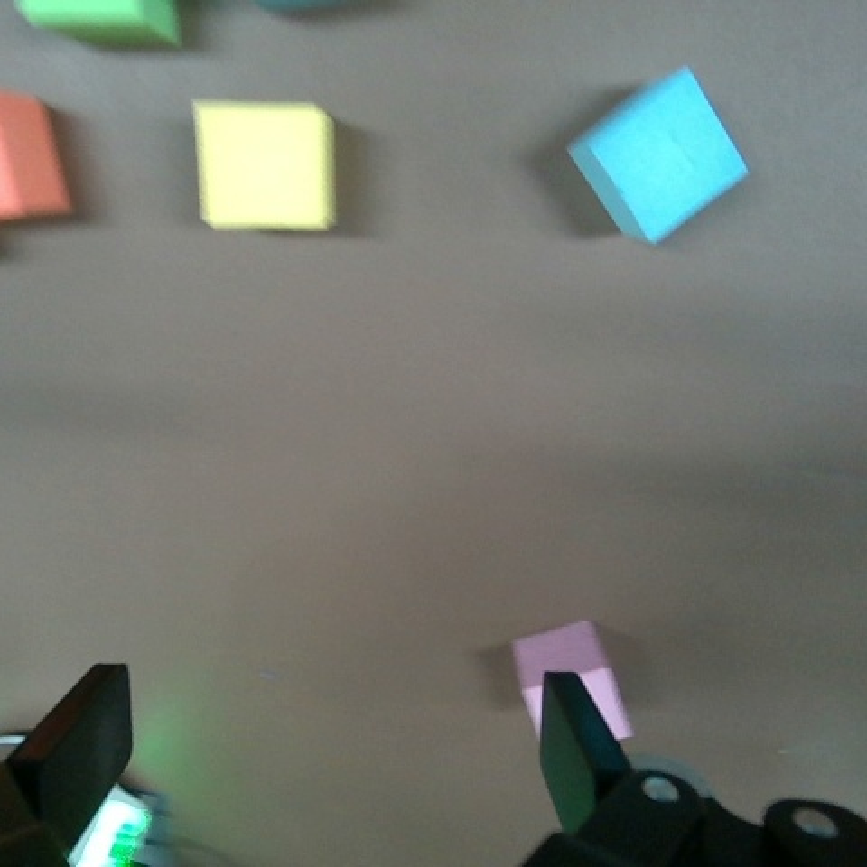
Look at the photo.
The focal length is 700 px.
Q1. In the camera image, is it false that the yellow block located at (264, 152) isn't on the light blue block located at (658, 158)'s right?
A1. no

Q2. If this photo were printed on clear film and viewed from the back, would the pink matte foam cube located at (566, 649) be on the left or right of the yellow block located at (264, 152)?
A2. left

Q3. If the camera pans right, will the pink matte foam cube located at (566, 649) drift toward the middle of the frame?
A3. yes

